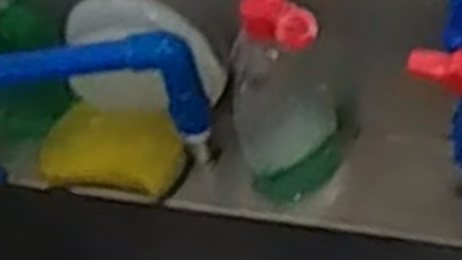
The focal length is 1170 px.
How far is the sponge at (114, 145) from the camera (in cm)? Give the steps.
Endpoints: (40, 144), (189, 164)
Actual span ~ 10.8 cm
Span in pixels = sqrt((189 - 40)**2 + (164 - 144)**2) = 150 px
Depth = focal length * actual span / span in pixels = 1170 * 10.8 / 150 = 84.2 cm
